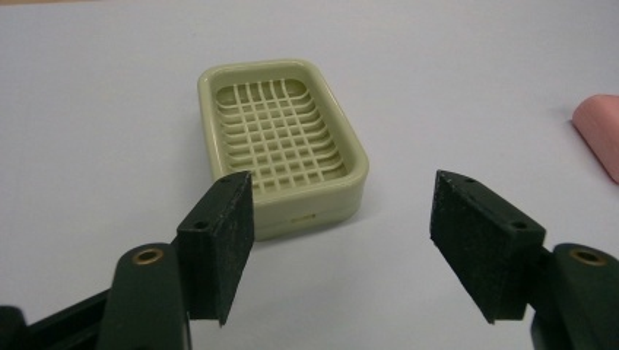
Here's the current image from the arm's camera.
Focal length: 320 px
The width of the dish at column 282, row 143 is 0.084 meters.
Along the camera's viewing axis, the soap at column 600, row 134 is 0.235 meters out.
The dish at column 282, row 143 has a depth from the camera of 0.202 meters.
